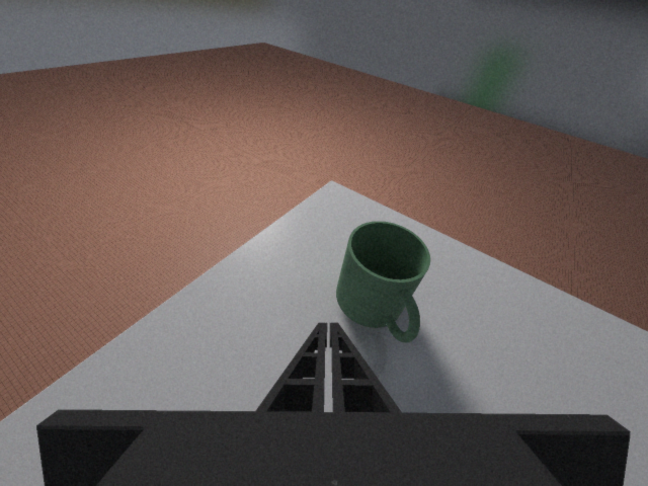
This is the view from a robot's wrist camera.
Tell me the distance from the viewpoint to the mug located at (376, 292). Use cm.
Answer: 25.7
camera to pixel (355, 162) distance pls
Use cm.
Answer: 235.7
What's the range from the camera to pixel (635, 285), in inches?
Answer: 66.0
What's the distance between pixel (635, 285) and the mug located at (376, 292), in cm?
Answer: 236.1
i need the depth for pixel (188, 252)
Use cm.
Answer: 146.5
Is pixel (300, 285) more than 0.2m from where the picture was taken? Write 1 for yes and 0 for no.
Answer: 1
